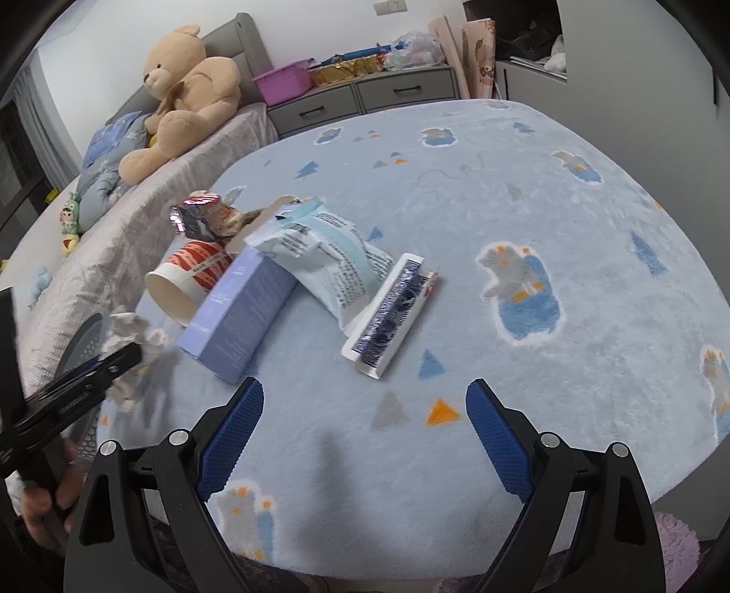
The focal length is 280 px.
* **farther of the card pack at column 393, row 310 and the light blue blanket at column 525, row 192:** the light blue blanket
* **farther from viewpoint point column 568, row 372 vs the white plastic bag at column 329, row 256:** the white plastic bag at column 329, row 256
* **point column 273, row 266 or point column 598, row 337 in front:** point column 598, row 337
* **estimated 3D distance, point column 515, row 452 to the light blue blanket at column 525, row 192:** 9.9 in
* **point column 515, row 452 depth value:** 2.7 in
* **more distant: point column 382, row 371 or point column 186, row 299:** point column 186, row 299
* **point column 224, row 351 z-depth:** 6.6 in
